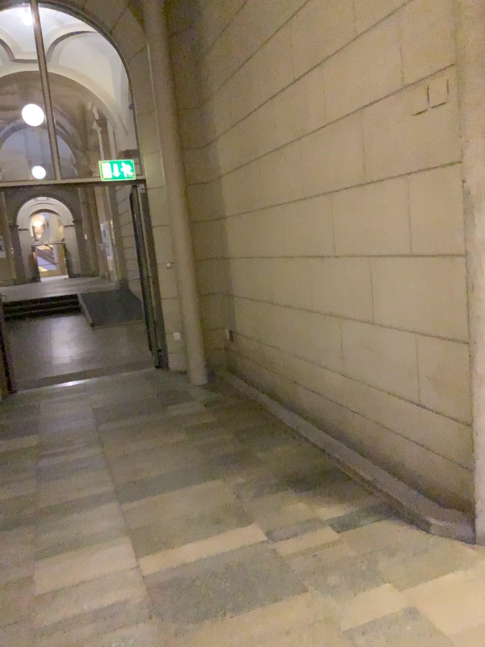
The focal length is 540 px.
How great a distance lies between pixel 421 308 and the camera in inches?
107

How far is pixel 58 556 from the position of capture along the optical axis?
256 centimetres

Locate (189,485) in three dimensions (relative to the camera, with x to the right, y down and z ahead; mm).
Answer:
(-306, 996, 3182)

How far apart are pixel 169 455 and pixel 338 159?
222 cm

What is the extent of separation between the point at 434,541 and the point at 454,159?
66.1 inches

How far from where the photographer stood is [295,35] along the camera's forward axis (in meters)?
3.54

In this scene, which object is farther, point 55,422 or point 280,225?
point 55,422

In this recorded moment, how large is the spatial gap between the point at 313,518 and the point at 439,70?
2.16 m

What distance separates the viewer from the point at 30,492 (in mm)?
3258

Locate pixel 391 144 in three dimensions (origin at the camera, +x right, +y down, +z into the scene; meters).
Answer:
(0.77, -0.88, 2.76)

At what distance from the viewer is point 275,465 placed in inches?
133

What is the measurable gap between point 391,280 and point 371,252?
0.23 m

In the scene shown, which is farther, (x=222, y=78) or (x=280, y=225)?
(x=222, y=78)

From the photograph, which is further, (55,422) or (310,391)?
(55,422)

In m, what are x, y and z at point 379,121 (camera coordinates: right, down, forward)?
(0.72, -1.03, 2.84)

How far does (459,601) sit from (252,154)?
11.6 ft

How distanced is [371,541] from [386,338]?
111 cm

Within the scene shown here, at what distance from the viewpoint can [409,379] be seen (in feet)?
9.57

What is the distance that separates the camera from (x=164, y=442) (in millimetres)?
3924

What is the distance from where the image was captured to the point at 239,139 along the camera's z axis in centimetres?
472

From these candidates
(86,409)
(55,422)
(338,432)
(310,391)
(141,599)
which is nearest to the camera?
(141,599)

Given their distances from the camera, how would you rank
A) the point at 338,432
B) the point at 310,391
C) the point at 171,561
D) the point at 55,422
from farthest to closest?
the point at 55,422
the point at 310,391
the point at 338,432
the point at 171,561

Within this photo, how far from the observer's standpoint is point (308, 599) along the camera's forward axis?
209 centimetres
